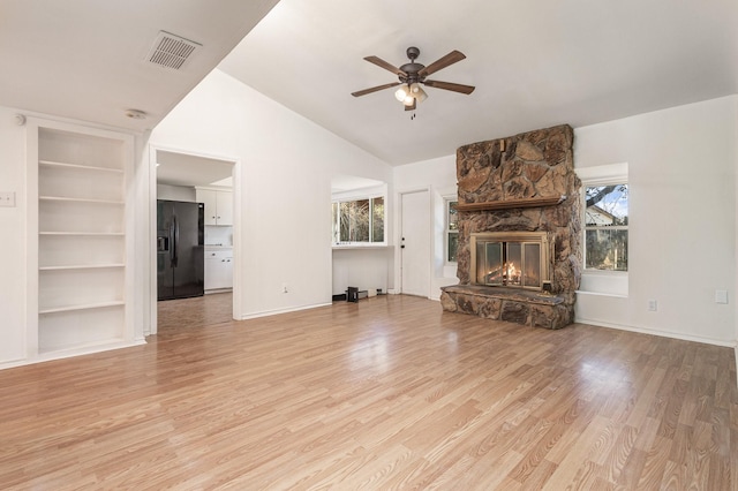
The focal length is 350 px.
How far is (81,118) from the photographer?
10.4 ft

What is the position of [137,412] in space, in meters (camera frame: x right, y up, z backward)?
(-1.43, -1.03, -2.17)

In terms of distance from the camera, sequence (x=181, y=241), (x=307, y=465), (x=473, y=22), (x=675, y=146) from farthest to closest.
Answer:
(x=181, y=241), (x=675, y=146), (x=473, y=22), (x=307, y=465)

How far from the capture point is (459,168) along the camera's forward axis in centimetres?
550

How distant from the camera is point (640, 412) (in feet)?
7.08

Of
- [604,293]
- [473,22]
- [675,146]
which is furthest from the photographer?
[604,293]

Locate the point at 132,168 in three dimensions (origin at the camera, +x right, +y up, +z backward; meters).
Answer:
(-2.41, 0.78, -3.57)

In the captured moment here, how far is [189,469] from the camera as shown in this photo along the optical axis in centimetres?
162

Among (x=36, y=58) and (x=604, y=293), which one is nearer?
(x=36, y=58)

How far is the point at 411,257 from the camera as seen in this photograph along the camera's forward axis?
6.68 meters

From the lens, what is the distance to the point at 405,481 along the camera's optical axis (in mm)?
1544

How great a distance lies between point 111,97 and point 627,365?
470cm

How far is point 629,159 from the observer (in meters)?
4.10

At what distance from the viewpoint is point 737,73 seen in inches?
124

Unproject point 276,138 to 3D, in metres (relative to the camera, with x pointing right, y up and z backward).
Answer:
(-1.34, 1.54, -5.06)

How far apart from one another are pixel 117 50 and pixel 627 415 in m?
3.72

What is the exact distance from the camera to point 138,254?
3.79 meters

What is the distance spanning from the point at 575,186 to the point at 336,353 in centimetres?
372

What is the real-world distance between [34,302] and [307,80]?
11.8 ft

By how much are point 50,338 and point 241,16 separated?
11.4 ft

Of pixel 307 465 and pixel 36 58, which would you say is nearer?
pixel 307 465

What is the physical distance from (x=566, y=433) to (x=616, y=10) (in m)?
3.07
